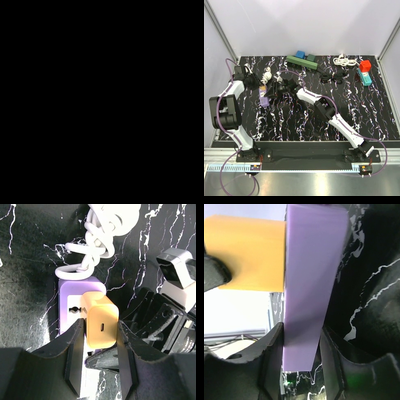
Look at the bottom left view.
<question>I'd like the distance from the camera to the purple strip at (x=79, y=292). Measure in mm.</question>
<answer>171 mm from the camera.</answer>
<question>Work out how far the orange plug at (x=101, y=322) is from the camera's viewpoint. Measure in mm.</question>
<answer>Depth: 133 mm.</answer>
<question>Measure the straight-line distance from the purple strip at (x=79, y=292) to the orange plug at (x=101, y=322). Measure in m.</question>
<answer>My estimate is 0.052 m.</answer>
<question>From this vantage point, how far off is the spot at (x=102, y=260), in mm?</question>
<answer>It's roughly 219 mm from the lens.</answer>
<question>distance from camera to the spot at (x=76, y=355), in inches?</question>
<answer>The depth is 3.8 in.</answer>
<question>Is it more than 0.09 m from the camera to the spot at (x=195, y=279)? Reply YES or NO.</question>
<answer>YES</answer>
